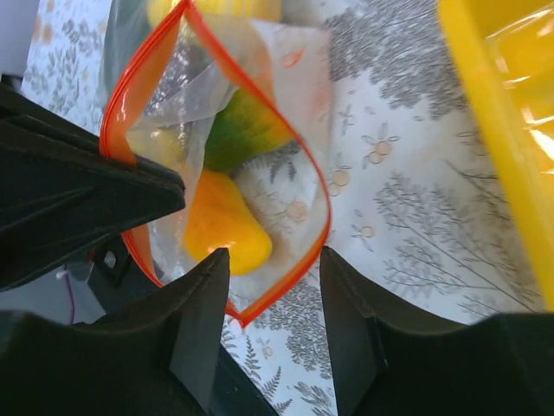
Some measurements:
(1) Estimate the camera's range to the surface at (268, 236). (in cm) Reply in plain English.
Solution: Judging by eye, the surface at (268, 236) is 26.9 centimeters from the camera.
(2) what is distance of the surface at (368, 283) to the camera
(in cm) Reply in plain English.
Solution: From where the picture was taken, the surface at (368, 283) is about 10.1 centimeters away.
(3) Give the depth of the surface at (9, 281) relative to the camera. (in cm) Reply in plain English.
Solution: Seen from the camera, the surface at (9, 281) lies at a depth of 12.5 centimeters.
